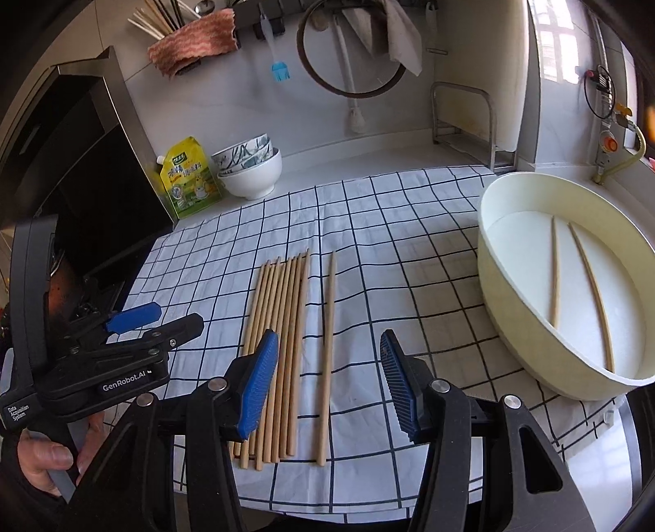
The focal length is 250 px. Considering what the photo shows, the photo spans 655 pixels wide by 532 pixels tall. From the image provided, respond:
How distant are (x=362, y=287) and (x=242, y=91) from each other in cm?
47.9

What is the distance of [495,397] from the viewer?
15.4 centimetres

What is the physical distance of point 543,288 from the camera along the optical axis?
182 millimetres

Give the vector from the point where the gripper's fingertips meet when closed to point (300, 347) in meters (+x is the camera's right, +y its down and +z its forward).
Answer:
(-0.028, 0.028, 0.101)

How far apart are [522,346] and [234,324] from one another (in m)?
0.284

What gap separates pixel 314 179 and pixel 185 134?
0.326m

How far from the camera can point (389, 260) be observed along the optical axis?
28.6 centimetres

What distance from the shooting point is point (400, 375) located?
0.088 meters

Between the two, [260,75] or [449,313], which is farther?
[260,75]

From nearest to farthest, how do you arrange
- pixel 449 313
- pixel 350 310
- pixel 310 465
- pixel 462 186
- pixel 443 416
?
pixel 443 416, pixel 310 465, pixel 449 313, pixel 350 310, pixel 462 186

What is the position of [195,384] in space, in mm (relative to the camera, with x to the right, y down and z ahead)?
(-142, 112, 224)

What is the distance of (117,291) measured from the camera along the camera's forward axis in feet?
1.288

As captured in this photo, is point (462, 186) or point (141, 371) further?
point (462, 186)

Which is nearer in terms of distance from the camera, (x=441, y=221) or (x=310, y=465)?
(x=310, y=465)

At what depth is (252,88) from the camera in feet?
1.306

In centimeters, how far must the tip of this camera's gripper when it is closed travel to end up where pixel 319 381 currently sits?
9.5

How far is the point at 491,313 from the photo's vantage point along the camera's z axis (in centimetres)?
18.8

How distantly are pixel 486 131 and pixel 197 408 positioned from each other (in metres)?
0.521

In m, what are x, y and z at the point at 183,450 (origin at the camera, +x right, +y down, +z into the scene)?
(-0.140, 0.165, 0.169)

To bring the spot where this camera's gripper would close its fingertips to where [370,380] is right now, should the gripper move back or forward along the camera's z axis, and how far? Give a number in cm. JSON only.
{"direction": "forward", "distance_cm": 6.6}

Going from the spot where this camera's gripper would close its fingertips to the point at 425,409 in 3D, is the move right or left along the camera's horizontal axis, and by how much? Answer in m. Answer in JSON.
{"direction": "right", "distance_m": 0.030}

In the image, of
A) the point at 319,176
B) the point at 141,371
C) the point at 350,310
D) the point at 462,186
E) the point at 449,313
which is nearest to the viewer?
the point at 141,371

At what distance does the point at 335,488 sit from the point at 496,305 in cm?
18.9

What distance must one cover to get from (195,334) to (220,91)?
50.7 centimetres

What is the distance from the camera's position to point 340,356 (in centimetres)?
21.9

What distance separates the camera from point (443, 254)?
0.898 feet

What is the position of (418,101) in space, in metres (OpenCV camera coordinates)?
(0.211, -0.417, 0.455)
